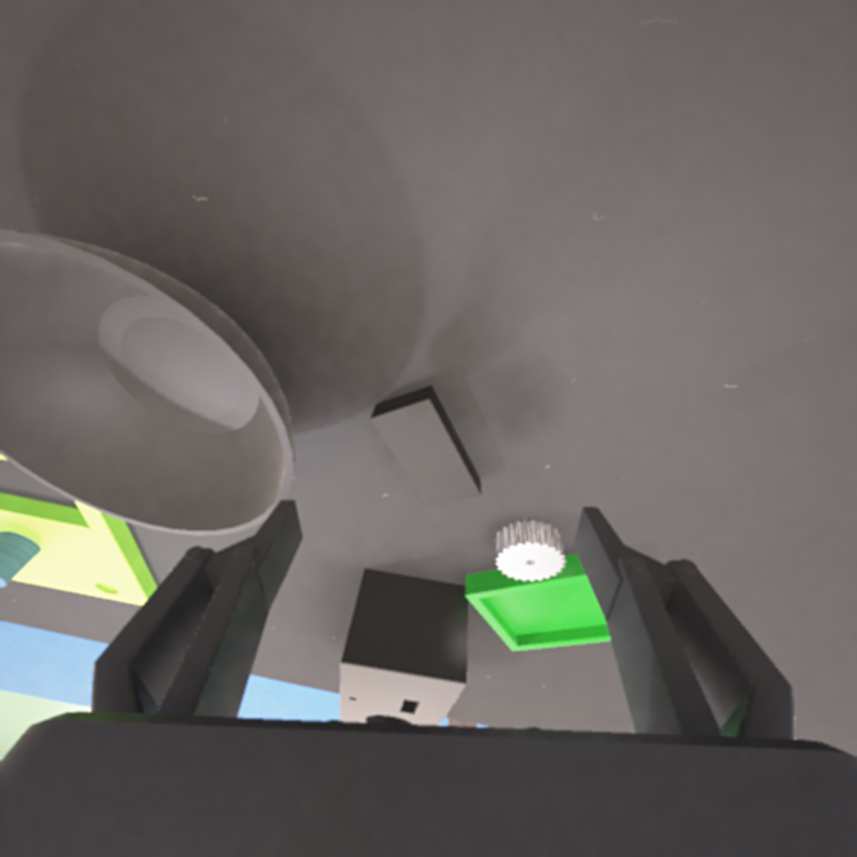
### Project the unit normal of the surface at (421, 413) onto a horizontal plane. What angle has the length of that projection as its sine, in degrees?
0°

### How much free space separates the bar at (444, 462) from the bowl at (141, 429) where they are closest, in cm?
3.1 cm

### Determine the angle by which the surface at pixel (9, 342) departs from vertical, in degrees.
35°

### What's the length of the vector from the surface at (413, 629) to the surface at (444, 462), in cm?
12.2 cm

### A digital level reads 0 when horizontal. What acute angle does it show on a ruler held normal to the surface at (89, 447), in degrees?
32°

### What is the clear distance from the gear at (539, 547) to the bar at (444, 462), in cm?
3.8 cm

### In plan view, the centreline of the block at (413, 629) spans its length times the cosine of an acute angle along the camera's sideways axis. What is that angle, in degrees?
81°

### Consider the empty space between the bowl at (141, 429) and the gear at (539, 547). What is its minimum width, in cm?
11.6 cm

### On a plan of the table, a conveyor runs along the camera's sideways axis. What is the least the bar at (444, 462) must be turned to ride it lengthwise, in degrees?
65°

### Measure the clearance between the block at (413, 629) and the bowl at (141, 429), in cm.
9.9 cm

